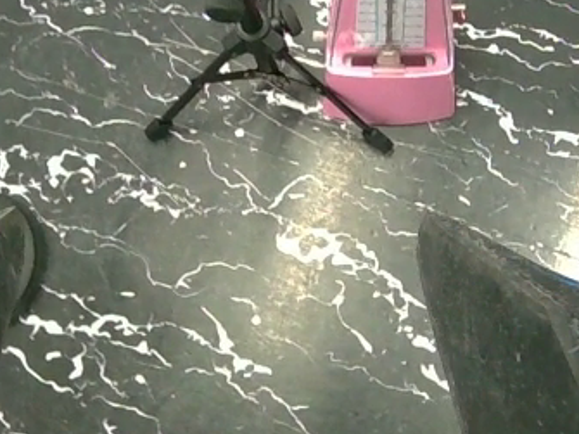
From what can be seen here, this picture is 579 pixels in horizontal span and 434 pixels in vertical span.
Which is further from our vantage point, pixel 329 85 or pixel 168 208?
pixel 168 208

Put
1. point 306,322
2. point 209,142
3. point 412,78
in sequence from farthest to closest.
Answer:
point 209,142 → point 306,322 → point 412,78

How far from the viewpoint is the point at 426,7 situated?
1.227ft

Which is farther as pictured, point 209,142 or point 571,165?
point 209,142

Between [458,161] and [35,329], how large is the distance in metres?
0.33

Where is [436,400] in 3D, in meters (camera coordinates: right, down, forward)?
(0.092, 0.115, 0.453)

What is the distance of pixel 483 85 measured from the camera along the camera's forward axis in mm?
490

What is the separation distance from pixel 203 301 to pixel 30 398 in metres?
0.14

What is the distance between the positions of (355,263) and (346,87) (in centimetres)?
12.0

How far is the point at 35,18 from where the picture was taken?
0.55 meters

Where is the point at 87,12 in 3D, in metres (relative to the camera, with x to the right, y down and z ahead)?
(-0.169, -0.170, 0.541)

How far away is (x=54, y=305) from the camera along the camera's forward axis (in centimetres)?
49.4

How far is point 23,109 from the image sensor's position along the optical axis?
20.86 inches

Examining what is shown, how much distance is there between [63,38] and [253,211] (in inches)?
8.73

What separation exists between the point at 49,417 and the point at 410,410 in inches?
9.74

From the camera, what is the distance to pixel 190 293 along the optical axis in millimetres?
485

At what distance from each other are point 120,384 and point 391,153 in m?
0.25

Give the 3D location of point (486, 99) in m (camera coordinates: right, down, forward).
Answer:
(0.139, -0.084, 0.488)

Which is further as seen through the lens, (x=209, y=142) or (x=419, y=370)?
(x=209, y=142)

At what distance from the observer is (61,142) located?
1.706 ft

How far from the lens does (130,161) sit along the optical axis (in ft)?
1.67

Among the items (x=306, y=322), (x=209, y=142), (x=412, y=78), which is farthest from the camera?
(x=209, y=142)

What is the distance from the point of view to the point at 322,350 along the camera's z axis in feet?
1.53
